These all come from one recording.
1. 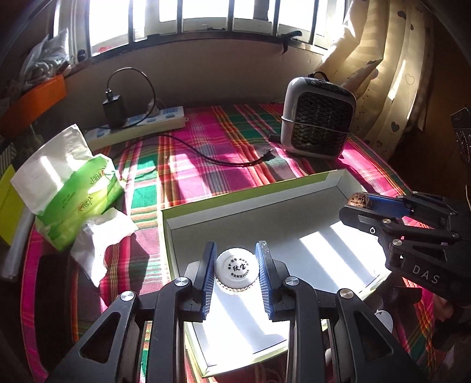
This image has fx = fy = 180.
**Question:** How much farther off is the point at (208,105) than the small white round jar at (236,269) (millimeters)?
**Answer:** 342

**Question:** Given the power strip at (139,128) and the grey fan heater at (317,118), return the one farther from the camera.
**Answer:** power strip

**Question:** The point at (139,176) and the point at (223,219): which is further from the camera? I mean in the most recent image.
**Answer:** point at (139,176)

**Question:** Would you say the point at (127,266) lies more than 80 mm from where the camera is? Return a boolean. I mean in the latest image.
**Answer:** True

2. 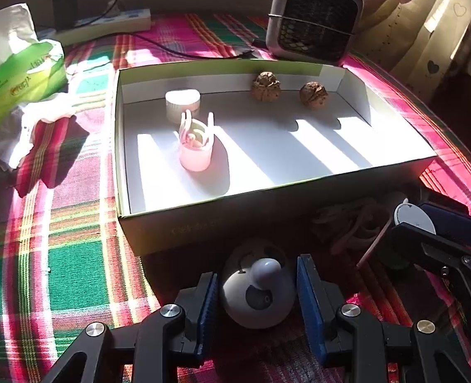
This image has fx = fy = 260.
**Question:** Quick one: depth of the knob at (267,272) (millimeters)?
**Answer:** 104

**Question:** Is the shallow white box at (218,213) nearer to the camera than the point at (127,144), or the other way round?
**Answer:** shallow white box at (218,213)

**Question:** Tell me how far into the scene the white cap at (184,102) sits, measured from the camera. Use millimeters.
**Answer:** 180

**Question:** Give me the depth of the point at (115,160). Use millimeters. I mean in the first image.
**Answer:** 271

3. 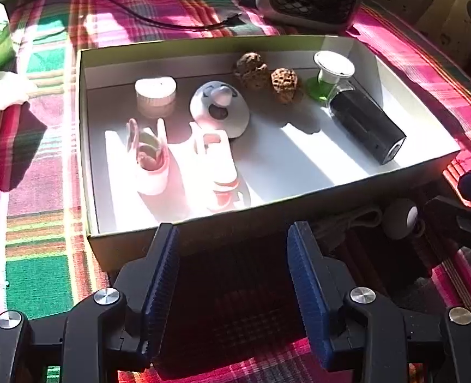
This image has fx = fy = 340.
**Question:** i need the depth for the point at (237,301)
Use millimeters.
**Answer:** 160

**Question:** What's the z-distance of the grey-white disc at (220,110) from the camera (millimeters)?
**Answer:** 207

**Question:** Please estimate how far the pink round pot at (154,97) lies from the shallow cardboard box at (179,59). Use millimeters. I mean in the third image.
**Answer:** 49

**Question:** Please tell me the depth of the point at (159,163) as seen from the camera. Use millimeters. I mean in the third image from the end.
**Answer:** 263

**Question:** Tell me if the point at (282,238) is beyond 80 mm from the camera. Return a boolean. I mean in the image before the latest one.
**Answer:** True

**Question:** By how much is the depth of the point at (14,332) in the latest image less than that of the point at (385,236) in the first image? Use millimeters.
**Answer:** 26

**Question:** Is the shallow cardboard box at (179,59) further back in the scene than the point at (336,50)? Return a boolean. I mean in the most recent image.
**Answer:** False

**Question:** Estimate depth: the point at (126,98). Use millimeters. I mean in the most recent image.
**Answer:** 225

